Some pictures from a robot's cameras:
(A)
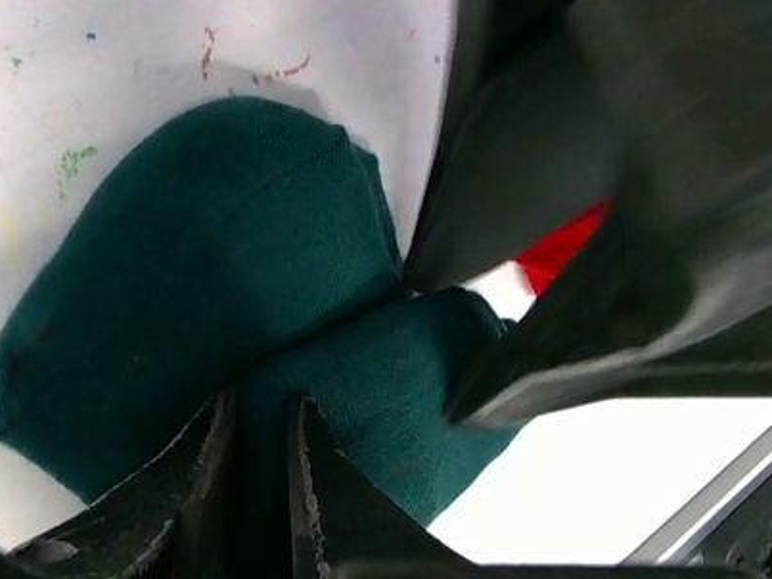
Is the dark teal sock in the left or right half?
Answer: Left.
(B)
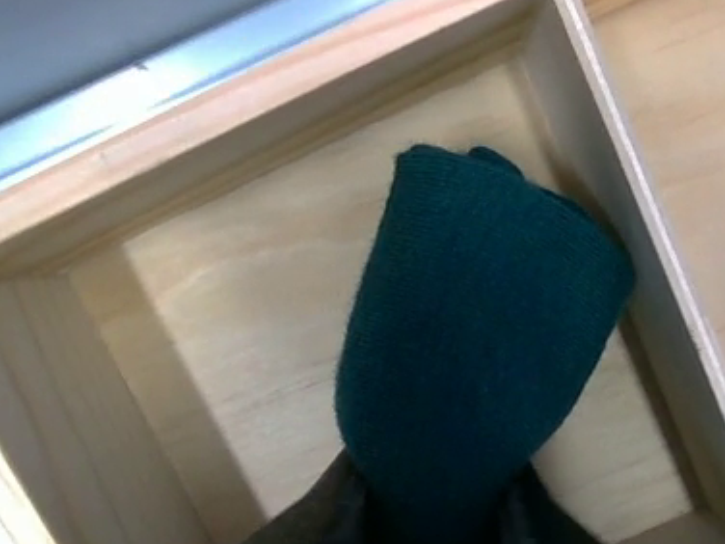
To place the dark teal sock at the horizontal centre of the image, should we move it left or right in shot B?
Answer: Left.
